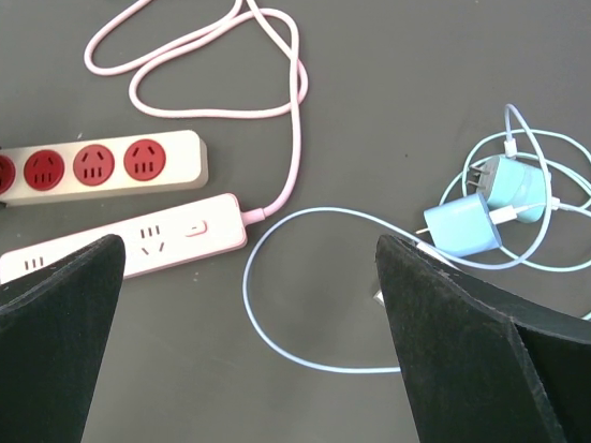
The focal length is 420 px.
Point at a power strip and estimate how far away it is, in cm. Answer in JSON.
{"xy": [80, 170], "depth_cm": 36.1}
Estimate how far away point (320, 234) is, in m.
0.35
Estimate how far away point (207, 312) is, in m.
0.34
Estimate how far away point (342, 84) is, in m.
0.40
